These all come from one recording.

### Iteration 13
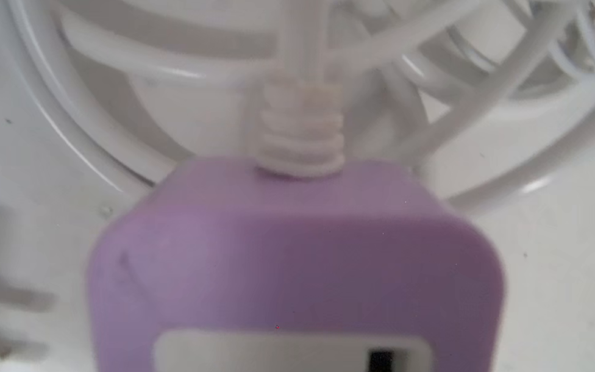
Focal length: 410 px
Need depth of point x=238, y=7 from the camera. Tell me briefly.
Close to 0.115 m.

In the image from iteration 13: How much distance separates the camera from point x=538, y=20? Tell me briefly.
About 0.109 m from the camera.


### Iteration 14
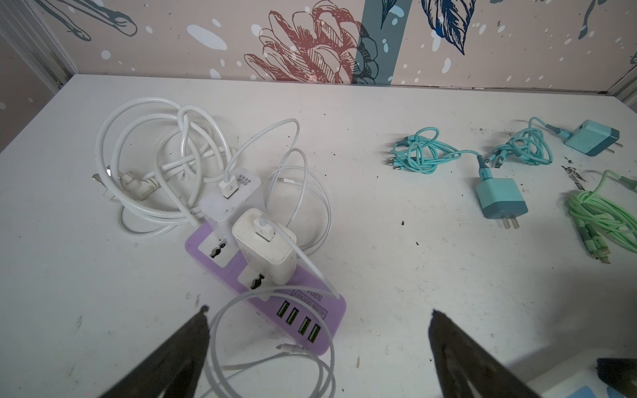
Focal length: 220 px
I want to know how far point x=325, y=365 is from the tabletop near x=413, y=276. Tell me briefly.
Just about 0.124 m.


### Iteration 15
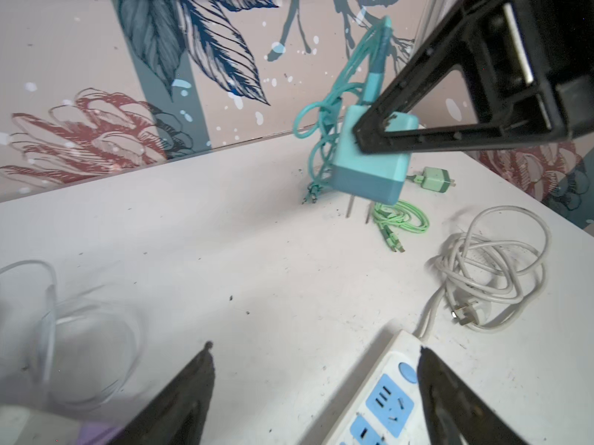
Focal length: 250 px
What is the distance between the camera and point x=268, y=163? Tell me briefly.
0.489 m or so.


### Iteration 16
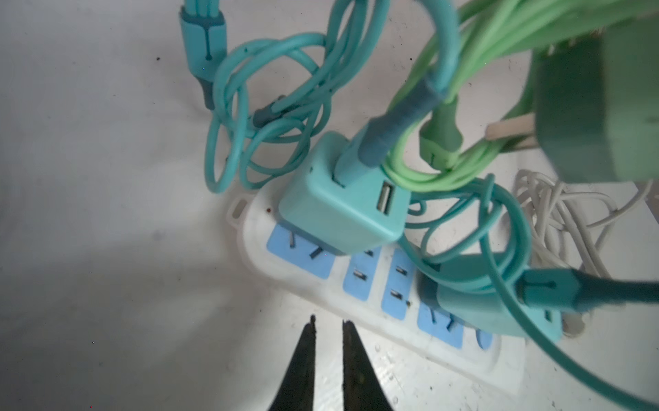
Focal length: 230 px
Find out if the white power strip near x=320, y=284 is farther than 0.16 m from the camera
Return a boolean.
false

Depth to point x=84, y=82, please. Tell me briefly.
Maybe 0.122 m.

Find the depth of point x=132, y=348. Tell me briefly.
The camera is 0.101 m from point x=132, y=348.


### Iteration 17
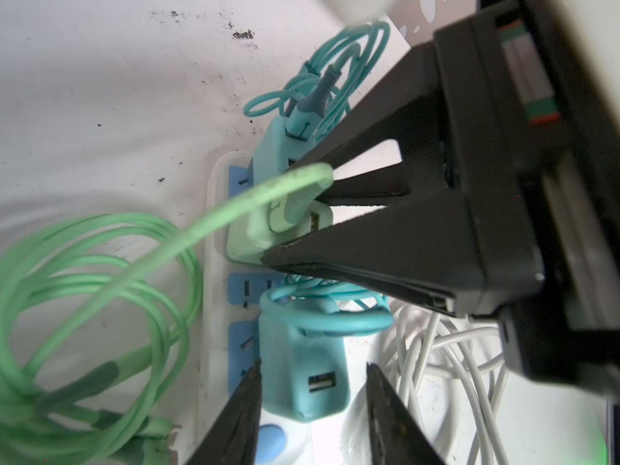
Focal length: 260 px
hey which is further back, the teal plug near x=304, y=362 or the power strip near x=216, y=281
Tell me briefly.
My answer is the power strip.

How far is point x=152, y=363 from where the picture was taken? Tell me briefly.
Depth: 0.120 m.

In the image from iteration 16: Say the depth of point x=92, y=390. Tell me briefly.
Roughly 0.093 m.

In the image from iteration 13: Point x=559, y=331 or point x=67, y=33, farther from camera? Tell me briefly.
Point x=559, y=331.


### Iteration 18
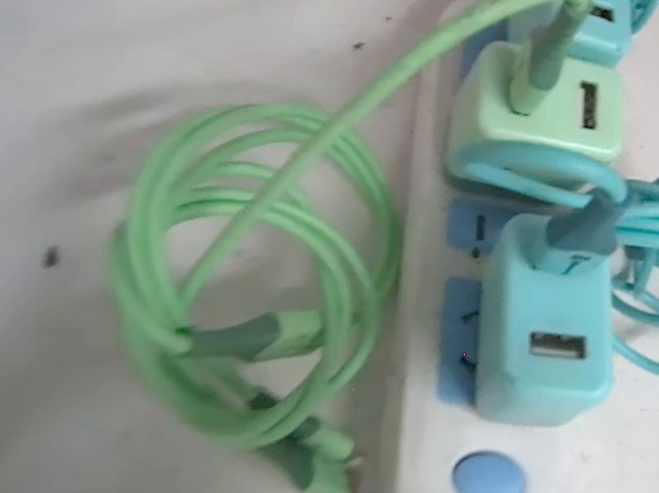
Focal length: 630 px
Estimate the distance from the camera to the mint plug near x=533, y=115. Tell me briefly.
I'd estimate 0.149 m.

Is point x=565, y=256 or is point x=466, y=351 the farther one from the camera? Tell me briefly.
I'd go with point x=466, y=351.

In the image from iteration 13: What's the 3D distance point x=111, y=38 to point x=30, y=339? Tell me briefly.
Just about 0.076 m.

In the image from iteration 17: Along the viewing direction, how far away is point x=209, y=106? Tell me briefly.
The camera is 0.211 m from point x=209, y=106.

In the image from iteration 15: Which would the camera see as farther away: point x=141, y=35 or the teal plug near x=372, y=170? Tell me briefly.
Point x=141, y=35, by depth.

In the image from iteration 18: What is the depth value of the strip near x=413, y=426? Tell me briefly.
Looks like 0.163 m.

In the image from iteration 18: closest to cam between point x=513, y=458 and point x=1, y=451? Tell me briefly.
point x=513, y=458

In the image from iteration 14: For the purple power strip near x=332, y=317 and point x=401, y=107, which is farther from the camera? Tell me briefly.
My answer is point x=401, y=107.

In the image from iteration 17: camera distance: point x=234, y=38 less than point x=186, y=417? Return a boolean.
false

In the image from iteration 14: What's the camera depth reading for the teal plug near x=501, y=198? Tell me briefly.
That's 0.280 m.

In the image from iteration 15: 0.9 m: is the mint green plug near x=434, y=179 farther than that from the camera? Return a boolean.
false

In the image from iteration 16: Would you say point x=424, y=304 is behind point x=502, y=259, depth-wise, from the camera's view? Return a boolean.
true

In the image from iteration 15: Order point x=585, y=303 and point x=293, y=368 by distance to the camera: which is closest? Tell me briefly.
That would be point x=293, y=368.

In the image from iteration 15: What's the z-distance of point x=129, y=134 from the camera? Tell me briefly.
0.455 m or so.

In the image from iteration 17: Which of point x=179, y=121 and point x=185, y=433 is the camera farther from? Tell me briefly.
The more distant is point x=179, y=121.

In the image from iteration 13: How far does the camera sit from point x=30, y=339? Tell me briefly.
About 0.102 m from the camera.

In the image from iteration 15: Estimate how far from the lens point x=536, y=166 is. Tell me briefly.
It's roughly 0.512 m from the lens.

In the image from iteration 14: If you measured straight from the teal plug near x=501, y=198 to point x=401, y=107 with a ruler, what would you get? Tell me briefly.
It comes to 0.220 m.

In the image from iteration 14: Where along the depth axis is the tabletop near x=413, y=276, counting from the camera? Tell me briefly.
Roughly 0.246 m.

